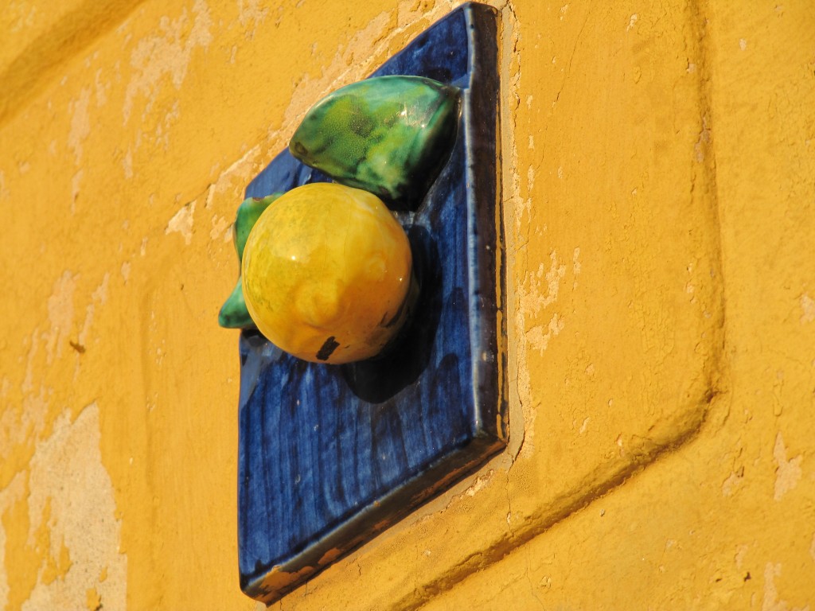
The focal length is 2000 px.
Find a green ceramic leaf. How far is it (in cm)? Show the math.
Location: (381, 135)
Edge pixels: (289, 148), (456, 124)
Apparent size = sqrt((456 - 289)^2 + (148 - 124)^2) = 169 px
Real size ≈ 6.5 cm
Depth = focal length * real size / apparent size = 2000 * 6.5 / 169 = 76.9 cm
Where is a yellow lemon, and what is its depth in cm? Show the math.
Location: (328, 274)
Edge pixels: (310, 184), (347, 362)
Apparent size = sqrt((347 - 310)^2 + (362 - 184)^2) = 182 px
Real size ≈ 6.6 cm
Depth = focal length * real size / apparent size = 2000 * 6.6 / 182 = 72.5 cm
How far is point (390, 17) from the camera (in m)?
0.847
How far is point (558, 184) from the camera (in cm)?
73.2
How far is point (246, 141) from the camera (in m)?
0.929
